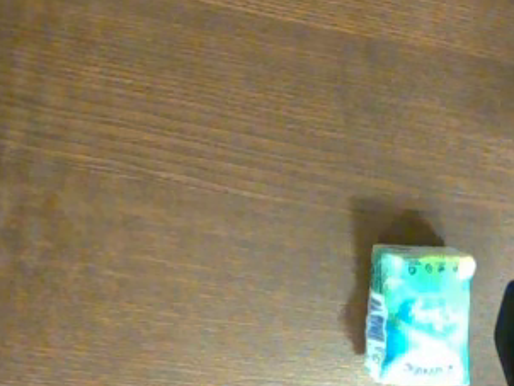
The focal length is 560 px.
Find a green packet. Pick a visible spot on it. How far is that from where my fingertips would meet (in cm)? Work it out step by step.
Where the fingertips would meet: at (224, 315), depth ≈ 9.5 cm
Green packet: at (419, 296), depth ≈ 29.8 cm
Forward = object depth - fingertip depth = 29.8 - 9.5 = 20.3 cm
Right of the fingertips ≈ 10.4 cm
Down from the fingertips ≈ 6.2 cm
Total distance = √(forward² + right² + down²) = √(20.3² + 10.4² + 6.2²) = 23.6 cm
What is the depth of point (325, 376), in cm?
32.8
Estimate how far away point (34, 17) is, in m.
0.310
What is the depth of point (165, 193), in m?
0.318
